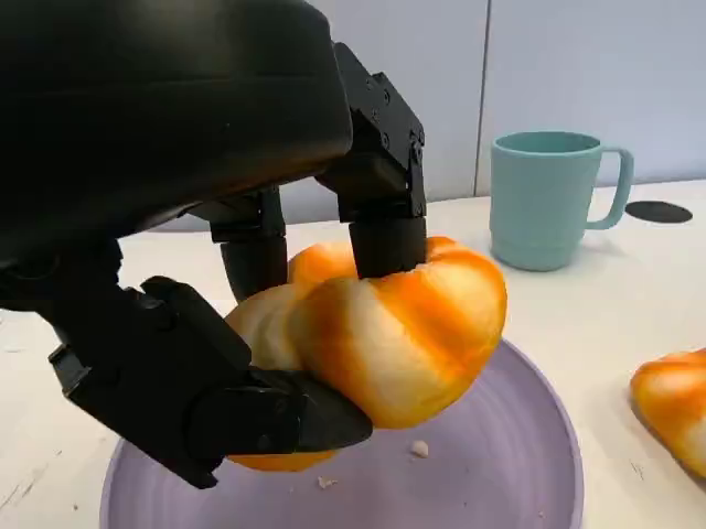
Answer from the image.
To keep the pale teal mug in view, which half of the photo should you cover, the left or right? left
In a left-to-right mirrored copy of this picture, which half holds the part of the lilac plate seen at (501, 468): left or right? left
